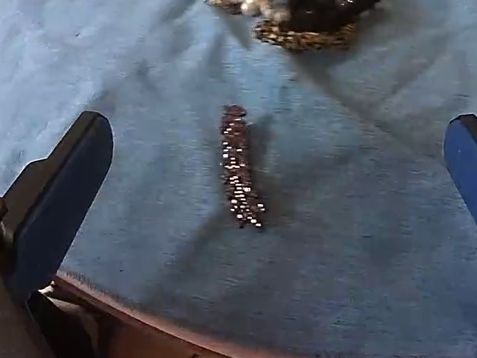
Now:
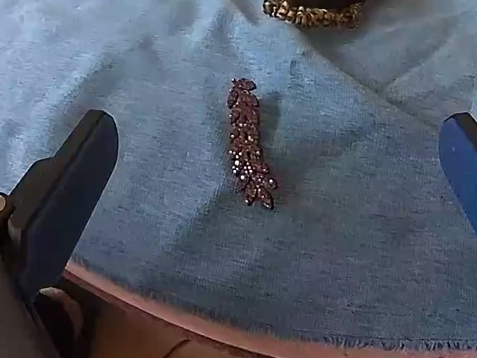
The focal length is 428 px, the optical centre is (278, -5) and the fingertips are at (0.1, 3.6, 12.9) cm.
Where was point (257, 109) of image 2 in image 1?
[248, 134]
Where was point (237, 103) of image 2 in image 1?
[228, 129]
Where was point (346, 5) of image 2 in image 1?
[337, 27]
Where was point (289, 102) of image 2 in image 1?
[279, 126]
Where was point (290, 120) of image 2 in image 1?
[280, 145]
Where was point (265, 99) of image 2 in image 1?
[256, 124]
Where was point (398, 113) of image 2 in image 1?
[385, 137]
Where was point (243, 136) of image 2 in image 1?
[234, 161]
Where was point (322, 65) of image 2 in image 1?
[311, 90]
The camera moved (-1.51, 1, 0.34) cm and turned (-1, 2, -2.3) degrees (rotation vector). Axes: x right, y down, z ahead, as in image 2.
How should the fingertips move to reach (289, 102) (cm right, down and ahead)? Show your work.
Same point in image 1: (279, 126)
Lens distortion: small
Corrected for the turn = (279, 126) rotated by (1, -2, 2.3) degrees = (259, 118)
Parallax in x = 259 - 289 = -30 px
Pixels from centre = 259 - 278 = -19 px
Depth = (focal length × move right - pixels from centre × move ahead) / parallax = (428 × (-1.51) - (-19) × 0.34) / (-30) = (-646.28 - (-6.46)) / (-30) = -639.82 / (-30) = 21.3 cm
Right of the camera = (x - centre x) × depth / focal length = (289 - 278) × 21.3 / 428 = 0.5 cm
Down from the camera = (y - centre y) × depth / focal length = (102 - (-5)) × 21.3 / 428 = 5.3 cm
Offset = (right, down, depth) - fingertips = (0.5, 5.3, 21.3) - (0.1, 3.6, 12.9) = (0.4, 1.7, 8.4) cm
Between the fingers? no
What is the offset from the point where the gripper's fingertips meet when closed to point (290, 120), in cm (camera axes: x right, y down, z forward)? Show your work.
Same point in image 1: (280, 145)
Lens distortion: small
Corrected for the turn = (280, 145) rotated by (1, -2, 2.3) degrees = (259, 136)
Parallax in x = 259 - 290 = -31 px
Pixels from centre = 259 - 278 = -19 px
Depth = (focal length × move right - pixels from centre × move ahead) / parallax = (428 × (-1.51) - (-19) × 0.34) / (-31) = (-646.28 - (-6.46)) / (-31) = -639.82 / (-31) = 20.6 cm
Right of the camera ≈ 0.6 cm
Down from the camera ≈ 6.2 cm
Offset = (right, down, depth) - fingertips = (0.6, 6.2, 20.6) - (0.1, 3.6, 12.9) = (0.5, 2.6, 7.7) cm
Between the fingers? no
